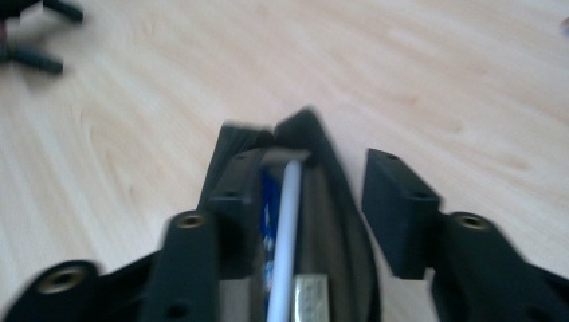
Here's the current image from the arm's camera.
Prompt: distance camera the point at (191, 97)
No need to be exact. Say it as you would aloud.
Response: two hundred eighty-seven millimetres

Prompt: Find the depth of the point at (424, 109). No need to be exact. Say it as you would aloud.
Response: two hundred forty-two millimetres

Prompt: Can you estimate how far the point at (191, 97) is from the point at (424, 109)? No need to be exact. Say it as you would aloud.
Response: two hundred fourteen millimetres

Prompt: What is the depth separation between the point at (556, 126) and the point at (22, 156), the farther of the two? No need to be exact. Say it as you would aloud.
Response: sixty-one millimetres

